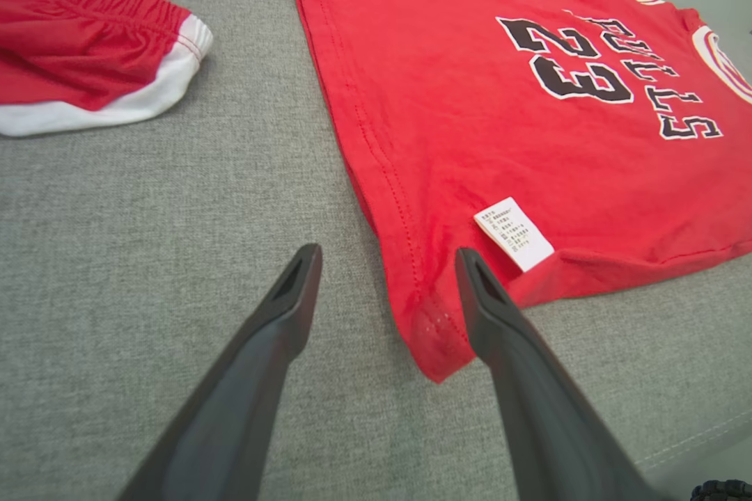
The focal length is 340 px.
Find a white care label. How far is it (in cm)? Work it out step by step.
Pixel: (514, 233)
Endpoints: (491, 206), (538, 263)
Apparent size = √((538 - 491)² + (263 - 206)²) = 74 px
Real size ≈ 2.9 cm
Depth = focal length × real size / apparent size = 340 × 2.9 / 74 = 13.3 cm
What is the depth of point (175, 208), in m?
0.126
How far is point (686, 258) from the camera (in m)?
0.159
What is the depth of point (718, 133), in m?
0.224
